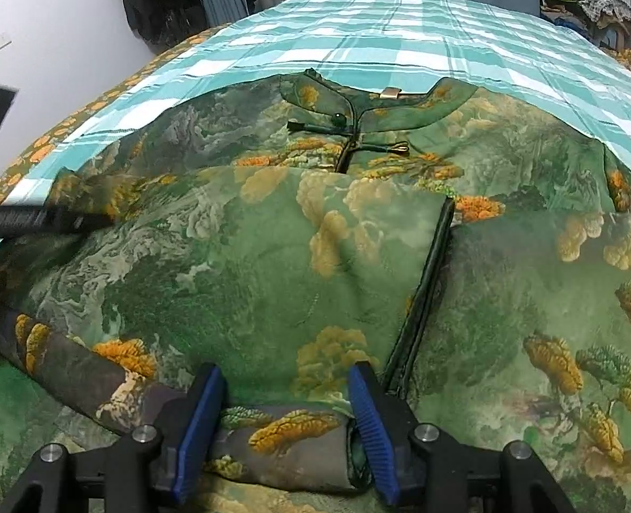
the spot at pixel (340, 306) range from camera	105 mm
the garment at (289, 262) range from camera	115 mm
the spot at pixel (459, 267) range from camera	112 mm
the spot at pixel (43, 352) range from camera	107 mm
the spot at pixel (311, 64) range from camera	394 mm
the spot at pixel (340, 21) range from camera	638 mm
